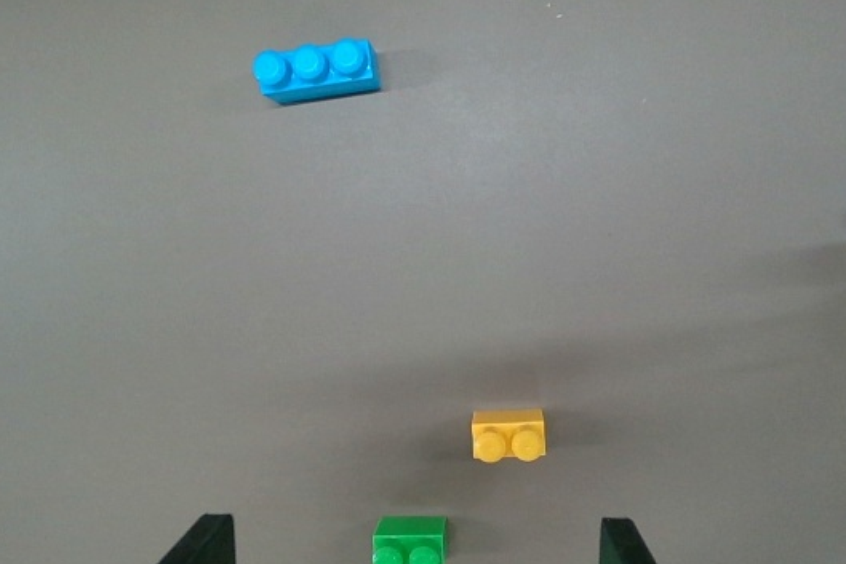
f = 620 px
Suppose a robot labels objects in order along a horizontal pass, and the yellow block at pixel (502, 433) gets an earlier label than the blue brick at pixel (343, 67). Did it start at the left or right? Right.
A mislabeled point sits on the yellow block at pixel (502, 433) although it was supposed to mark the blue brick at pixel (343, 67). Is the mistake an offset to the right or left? Right.
